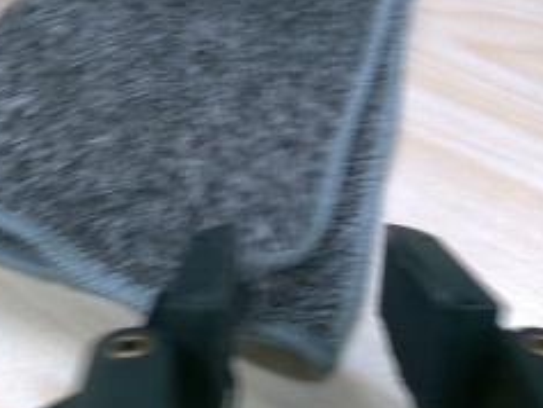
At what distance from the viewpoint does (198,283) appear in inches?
3.00

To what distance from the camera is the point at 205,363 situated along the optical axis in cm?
7.0

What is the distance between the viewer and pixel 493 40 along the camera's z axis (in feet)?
0.639

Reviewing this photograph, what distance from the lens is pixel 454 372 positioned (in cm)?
7.1

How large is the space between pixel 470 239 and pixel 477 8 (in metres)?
0.112

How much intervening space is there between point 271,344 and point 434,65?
0.126m

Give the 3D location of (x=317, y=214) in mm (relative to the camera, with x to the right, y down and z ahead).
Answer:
(12, 3, 136)

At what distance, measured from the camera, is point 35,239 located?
127 mm

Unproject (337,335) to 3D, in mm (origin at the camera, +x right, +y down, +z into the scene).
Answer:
(16, 32, 121)

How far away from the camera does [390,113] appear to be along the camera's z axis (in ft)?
0.558

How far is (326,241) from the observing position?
13.0 centimetres

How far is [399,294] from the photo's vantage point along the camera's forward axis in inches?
3.35

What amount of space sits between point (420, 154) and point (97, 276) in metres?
0.105

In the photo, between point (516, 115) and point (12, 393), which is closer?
point (12, 393)

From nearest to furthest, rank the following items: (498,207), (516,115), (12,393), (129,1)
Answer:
(12,393) < (498,207) < (516,115) < (129,1)

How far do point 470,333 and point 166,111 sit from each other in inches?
4.96

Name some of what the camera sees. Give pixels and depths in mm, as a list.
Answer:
- cloth (161, 104): 169 mm

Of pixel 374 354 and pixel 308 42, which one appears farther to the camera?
pixel 308 42
